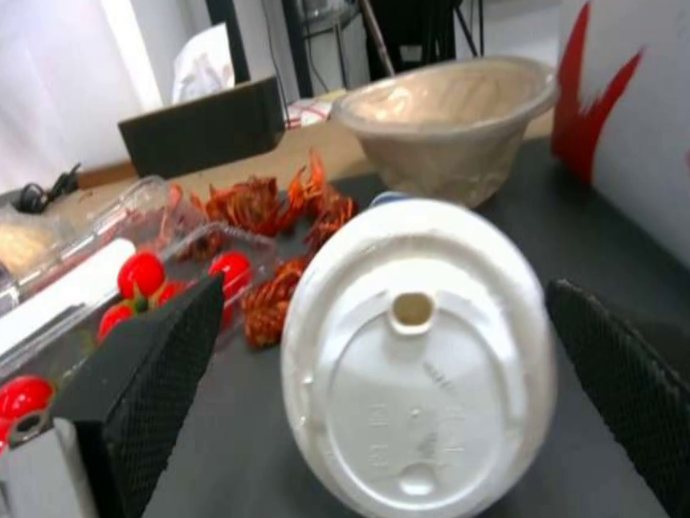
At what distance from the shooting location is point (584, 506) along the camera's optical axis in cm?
13.4

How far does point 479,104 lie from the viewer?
1.173 feet

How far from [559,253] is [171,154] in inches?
21.58

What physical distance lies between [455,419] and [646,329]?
0.05 meters

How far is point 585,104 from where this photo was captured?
10.56 inches

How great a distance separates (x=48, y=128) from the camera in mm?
731

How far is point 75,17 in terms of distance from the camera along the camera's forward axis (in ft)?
1.98

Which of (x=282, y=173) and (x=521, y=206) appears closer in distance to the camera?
(x=521, y=206)

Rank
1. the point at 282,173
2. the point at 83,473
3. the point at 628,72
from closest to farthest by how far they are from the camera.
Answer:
the point at 83,473 → the point at 628,72 → the point at 282,173

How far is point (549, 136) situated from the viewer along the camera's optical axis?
38.2cm

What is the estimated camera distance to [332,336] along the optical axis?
12.1 centimetres

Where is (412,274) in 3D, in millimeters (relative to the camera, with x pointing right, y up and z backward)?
(20, -3, -117)

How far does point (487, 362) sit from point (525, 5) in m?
2.56

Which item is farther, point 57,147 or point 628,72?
point 57,147

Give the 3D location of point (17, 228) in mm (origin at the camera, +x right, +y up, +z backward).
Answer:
(-335, 23, -398)

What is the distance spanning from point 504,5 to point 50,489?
261.3 centimetres

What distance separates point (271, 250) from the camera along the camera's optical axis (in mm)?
287

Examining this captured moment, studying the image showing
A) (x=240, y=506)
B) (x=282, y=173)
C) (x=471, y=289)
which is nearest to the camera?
(x=471, y=289)

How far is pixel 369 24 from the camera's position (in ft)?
7.50

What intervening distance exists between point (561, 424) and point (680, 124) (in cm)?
12.6

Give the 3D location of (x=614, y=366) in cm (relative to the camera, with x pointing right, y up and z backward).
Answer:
(6.4, -1.9, -9.0)

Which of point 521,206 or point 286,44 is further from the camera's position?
point 286,44

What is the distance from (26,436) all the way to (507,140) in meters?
0.28
